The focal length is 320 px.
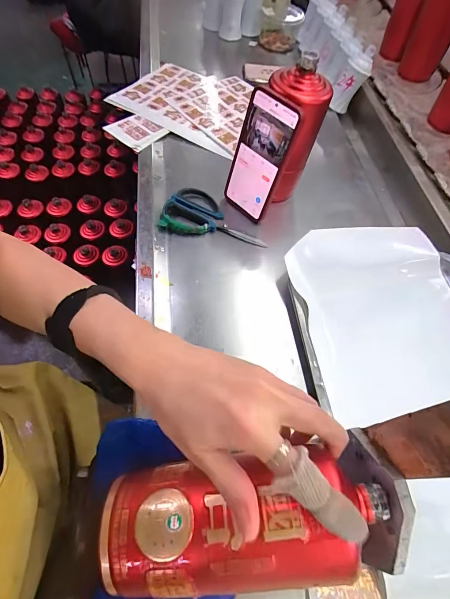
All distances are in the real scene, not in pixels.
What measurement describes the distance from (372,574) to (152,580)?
0.739 ft

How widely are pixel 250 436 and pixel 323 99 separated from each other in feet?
1.392

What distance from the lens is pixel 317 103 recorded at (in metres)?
0.415

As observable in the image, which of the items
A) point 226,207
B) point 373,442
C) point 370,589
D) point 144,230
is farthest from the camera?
point 226,207

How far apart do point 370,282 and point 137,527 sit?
0.408 metres

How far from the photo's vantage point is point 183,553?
0.203 meters

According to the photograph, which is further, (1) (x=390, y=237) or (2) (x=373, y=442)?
(1) (x=390, y=237)

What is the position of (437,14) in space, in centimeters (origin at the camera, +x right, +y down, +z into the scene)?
(45.7, -61.3, 69.6)

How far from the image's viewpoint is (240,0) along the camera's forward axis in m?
0.804

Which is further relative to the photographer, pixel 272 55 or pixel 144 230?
pixel 272 55

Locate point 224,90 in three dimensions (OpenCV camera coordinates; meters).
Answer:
(-0.001, -0.466, 0.717)

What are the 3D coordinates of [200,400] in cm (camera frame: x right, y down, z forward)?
(-1.6, 6.8, 21.7)

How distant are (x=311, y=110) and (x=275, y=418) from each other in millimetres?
372

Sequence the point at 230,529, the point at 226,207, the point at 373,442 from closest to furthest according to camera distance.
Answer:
the point at 230,529, the point at 373,442, the point at 226,207

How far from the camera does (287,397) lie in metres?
0.226

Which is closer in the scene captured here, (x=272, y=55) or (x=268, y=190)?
(x=268, y=190)

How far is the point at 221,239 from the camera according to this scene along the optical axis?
49.3 cm

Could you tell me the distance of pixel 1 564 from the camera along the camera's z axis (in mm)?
186

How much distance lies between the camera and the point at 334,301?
1.534ft

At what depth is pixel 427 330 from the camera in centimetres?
45.4

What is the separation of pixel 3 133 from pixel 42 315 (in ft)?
4.235

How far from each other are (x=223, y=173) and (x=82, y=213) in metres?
0.663

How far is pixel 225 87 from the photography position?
72.1 centimetres
